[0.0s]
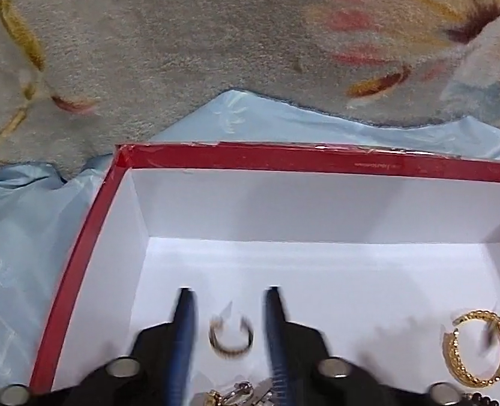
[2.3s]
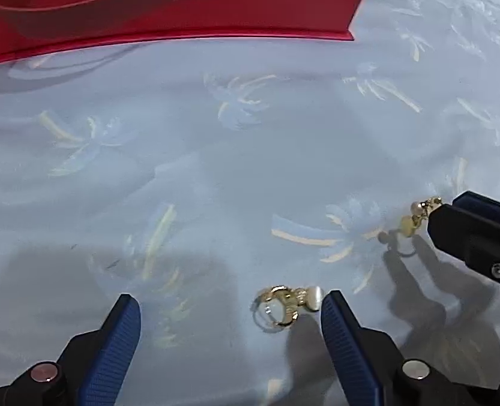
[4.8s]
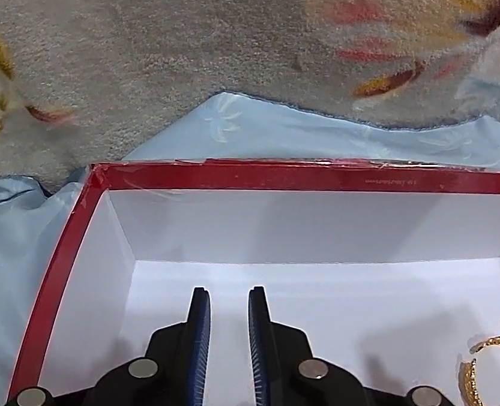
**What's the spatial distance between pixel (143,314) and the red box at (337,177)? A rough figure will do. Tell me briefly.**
About 15 centimetres.

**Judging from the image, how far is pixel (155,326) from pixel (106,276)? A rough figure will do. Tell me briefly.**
Just about 5 centimetres.

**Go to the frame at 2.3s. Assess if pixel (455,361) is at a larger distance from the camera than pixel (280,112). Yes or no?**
No.

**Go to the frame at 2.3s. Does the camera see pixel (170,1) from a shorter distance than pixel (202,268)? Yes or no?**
No.

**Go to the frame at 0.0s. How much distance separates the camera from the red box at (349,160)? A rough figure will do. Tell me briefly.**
The depth is 22 centimetres.

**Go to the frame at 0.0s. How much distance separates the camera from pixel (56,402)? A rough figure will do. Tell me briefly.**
Approximately 7 centimetres.

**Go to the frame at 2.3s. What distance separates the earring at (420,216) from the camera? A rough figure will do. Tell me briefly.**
It's roughly 15 centimetres from the lens.

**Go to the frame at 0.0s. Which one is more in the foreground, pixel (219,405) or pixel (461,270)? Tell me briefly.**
That would be pixel (219,405).

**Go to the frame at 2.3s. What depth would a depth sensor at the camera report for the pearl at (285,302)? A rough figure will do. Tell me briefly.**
13 centimetres or so.

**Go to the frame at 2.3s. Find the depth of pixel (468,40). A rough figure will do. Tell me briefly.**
Pixel (468,40) sits about 30 centimetres away.

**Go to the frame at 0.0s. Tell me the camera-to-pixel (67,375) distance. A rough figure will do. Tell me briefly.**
The depth is 14 centimetres.

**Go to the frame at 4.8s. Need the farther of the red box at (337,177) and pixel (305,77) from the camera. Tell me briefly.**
Pixel (305,77) lies farther out.

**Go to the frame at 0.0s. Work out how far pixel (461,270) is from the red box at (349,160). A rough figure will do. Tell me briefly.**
approx 14 centimetres

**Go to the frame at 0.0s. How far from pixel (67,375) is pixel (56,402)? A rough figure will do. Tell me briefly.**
About 9 centimetres apart.

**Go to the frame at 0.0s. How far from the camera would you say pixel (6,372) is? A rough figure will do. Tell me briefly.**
Estimated at 19 centimetres.

